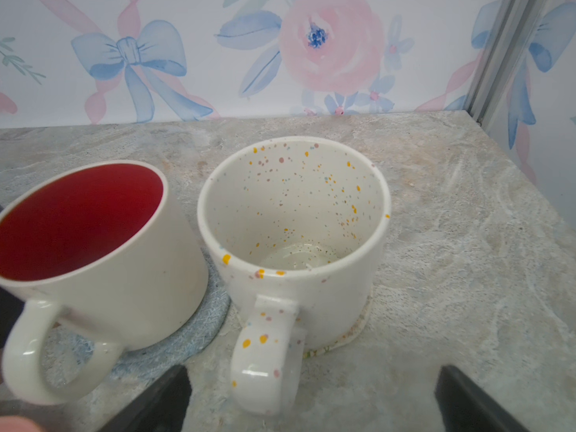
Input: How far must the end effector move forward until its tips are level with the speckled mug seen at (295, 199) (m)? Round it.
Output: Around 0.11 m.
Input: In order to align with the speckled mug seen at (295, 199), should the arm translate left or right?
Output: Left.
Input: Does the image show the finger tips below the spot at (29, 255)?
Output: Yes.
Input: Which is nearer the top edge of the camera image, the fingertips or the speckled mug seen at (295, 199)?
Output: The speckled mug seen at (295, 199).
